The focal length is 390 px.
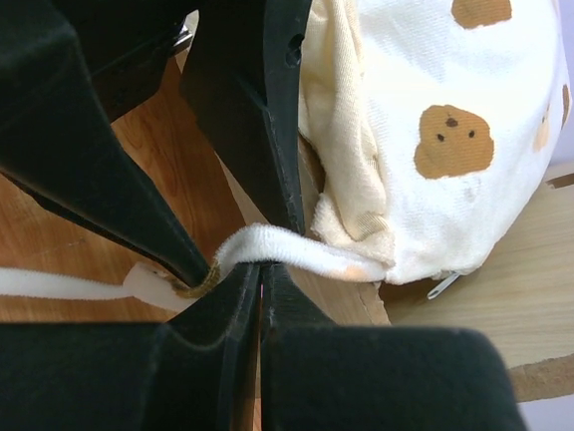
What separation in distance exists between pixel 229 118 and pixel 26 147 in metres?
0.074

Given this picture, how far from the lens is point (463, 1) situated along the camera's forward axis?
0.172 m

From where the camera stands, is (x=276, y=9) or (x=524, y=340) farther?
(x=524, y=340)

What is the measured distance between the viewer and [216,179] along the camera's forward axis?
0.284 m

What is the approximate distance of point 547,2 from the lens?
20.2 centimetres

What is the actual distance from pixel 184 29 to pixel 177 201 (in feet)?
0.508

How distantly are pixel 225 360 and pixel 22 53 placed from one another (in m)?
0.046

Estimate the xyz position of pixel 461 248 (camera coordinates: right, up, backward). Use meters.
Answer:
(0.079, -0.015, -0.175)

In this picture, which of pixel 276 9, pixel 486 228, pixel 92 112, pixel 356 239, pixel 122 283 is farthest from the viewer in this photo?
pixel 122 283

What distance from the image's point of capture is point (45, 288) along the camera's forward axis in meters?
0.186

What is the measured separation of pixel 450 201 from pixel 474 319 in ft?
0.169

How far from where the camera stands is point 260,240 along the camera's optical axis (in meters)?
0.124

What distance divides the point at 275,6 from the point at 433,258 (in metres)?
0.124

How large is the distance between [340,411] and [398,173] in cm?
13.8

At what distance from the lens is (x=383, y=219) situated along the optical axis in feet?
0.505

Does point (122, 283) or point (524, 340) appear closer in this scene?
point (524, 340)

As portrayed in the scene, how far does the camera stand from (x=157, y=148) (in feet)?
0.836

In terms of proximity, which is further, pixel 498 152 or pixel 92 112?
pixel 498 152

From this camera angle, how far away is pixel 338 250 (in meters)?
0.142

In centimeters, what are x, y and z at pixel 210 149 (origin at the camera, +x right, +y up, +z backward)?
(-5.7, 4.9, -28.7)

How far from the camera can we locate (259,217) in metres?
0.188

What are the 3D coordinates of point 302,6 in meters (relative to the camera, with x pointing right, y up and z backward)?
(0.004, 0.052, -0.095)

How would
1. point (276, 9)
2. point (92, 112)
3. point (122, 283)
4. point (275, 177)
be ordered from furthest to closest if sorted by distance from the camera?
point (122, 283), point (275, 177), point (276, 9), point (92, 112)
